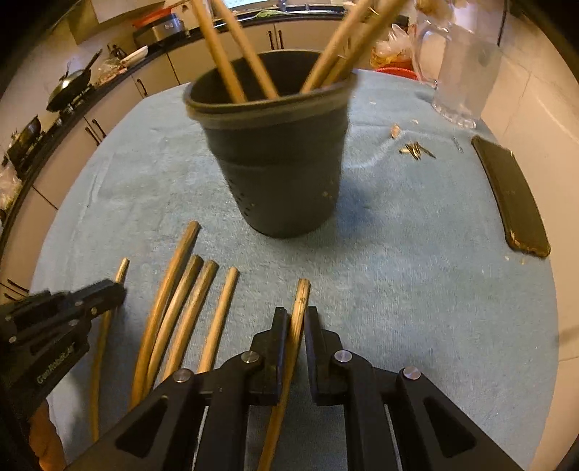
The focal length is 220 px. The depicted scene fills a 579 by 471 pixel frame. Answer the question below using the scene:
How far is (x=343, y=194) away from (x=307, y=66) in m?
0.097

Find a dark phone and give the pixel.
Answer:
(514,203)

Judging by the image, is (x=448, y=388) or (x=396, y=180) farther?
(x=396, y=180)

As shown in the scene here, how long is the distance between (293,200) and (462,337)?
141 mm

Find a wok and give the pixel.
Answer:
[69,87]

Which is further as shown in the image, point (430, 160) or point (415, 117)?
point (415, 117)

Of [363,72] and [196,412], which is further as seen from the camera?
[363,72]

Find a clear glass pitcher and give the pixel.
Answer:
(460, 73)

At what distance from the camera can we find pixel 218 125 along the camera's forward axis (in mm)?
70

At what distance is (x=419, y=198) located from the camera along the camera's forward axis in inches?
6.15

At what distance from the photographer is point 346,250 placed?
0.469 feet

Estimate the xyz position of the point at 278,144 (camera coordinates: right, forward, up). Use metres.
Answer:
(-0.006, 0.078, 0.043)

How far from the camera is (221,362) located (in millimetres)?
119

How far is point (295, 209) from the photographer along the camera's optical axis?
0.400 feet

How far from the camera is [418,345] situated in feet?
0.371

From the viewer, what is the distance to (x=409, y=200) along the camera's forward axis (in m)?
0.156

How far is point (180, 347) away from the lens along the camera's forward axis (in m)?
0.121

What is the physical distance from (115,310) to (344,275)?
182 mm

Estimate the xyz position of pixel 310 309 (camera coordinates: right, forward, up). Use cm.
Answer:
(0.9, 12.0, -2.9)

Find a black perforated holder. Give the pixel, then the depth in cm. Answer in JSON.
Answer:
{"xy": [275, 156], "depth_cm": 8.5}

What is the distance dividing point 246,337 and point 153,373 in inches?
2.95
